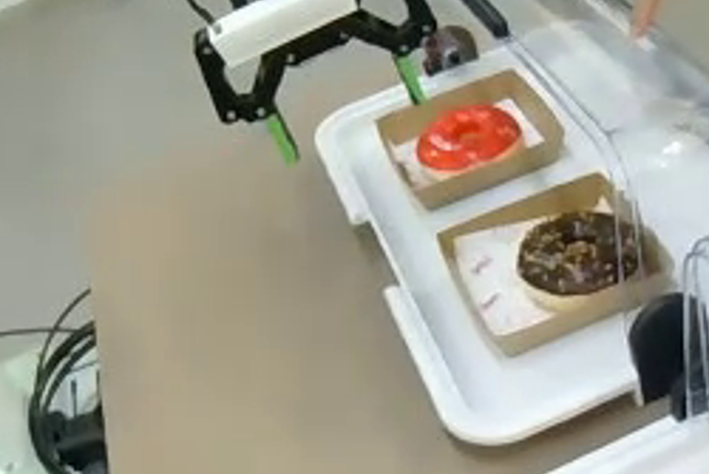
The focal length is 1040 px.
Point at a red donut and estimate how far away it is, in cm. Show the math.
Position in the image: (466, 137)
Edges: (417, 154), (514, 121)
Size in the image = √((514 - 417)² + (154 - 121)²) = 102 px
Real size ≈ 8.7 cm
Depth = focal length × real size / size in the image = 1040 × 8.7 / 102 = 88.7 cm
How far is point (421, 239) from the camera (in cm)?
84.2
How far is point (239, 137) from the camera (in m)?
1.047
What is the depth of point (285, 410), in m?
0.746
